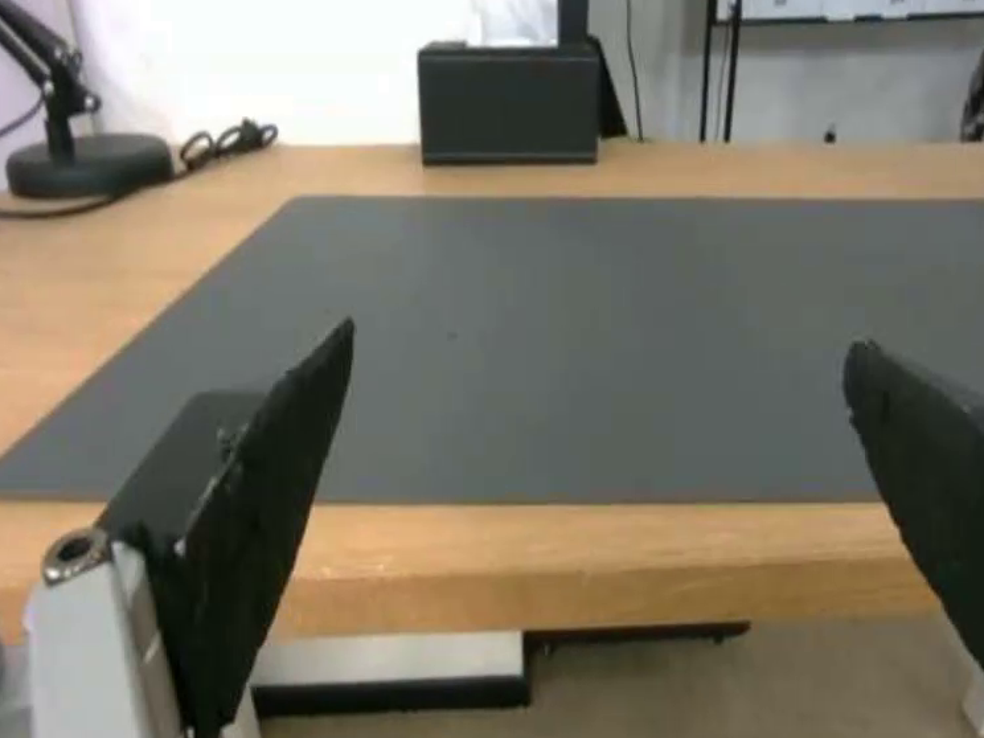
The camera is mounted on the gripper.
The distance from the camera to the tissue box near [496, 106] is 71.4 cm.
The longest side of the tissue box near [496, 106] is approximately 19.8 cm.
